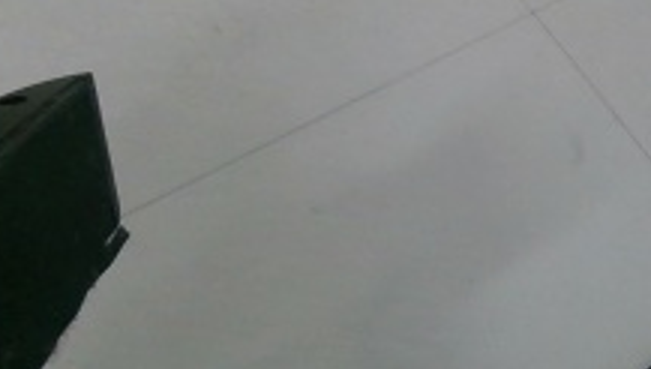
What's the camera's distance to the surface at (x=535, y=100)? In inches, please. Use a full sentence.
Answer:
The range from the camera to the surface at (x=535, y=100) is 7.8 in.
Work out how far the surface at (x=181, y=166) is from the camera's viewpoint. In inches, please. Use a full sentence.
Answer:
From the viewpoint of this photo, the surface at (x=181, y=166) is 7.4 in away.
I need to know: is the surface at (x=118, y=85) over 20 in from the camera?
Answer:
No.
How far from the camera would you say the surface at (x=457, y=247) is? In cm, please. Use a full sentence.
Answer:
The surface at (x=457, y=247) appears at a camera distance of 17.9 cm.
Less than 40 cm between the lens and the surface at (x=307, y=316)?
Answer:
Yes.
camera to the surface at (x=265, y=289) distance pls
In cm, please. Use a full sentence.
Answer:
The distance between the lens and the surface at (x=265, y=289) is 17.4 cm.
